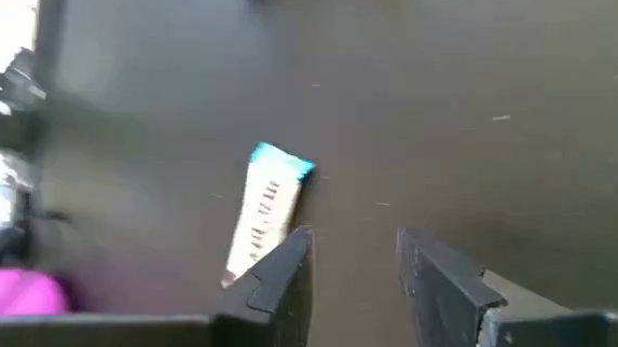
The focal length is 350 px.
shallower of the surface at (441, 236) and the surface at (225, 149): The surface at (441, 236).
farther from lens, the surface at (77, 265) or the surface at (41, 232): The surface at (41, 232).
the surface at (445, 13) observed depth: 0.139 m.
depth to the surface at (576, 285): 0.106 m.
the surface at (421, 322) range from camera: 0.084 m.
